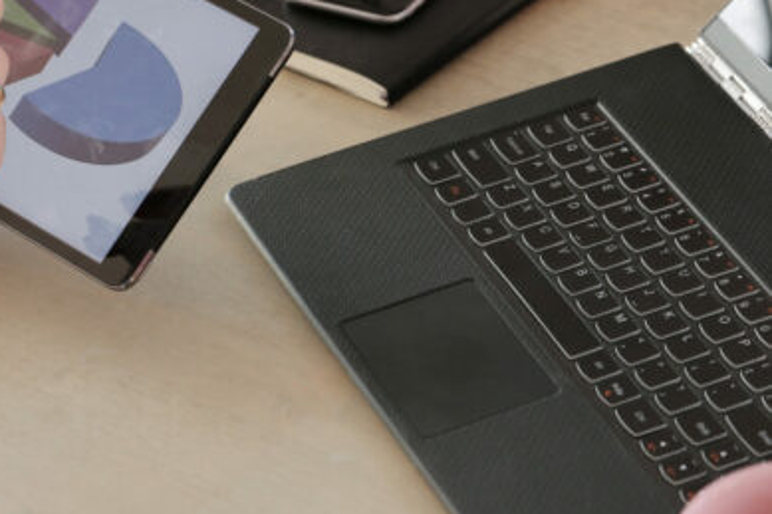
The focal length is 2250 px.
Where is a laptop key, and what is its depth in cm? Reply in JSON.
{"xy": [542, 300], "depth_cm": 93.5}
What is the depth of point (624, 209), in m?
0.961
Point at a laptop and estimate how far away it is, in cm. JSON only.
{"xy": [558, 284], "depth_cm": 93.9}
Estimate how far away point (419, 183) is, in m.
0.985
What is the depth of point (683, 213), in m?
0.959
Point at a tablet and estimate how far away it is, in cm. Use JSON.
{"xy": [112, 88], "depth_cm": 98.3}
